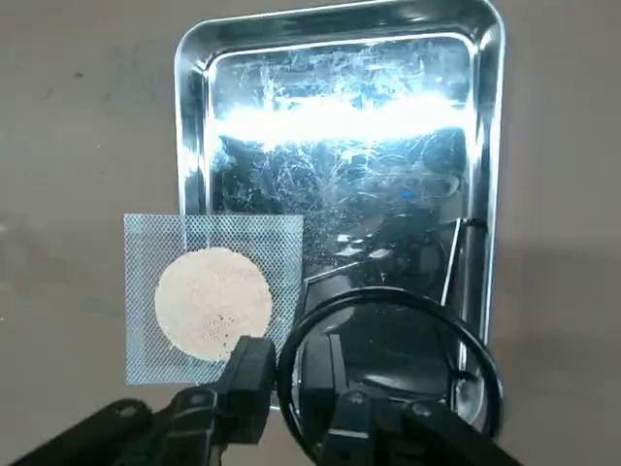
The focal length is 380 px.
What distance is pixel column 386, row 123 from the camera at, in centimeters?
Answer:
Its depth is about 24.0 centimeters.
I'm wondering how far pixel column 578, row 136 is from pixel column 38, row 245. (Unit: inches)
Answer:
Close to 16.4 inches.
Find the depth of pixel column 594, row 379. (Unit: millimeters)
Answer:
228 millimeters.
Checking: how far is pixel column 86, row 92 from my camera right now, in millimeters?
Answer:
The depth is 296 millimeters.
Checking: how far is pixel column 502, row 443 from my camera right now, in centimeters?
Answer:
Its depth is about 24.8 centimeters.
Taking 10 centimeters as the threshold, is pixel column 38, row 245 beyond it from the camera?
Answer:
yes
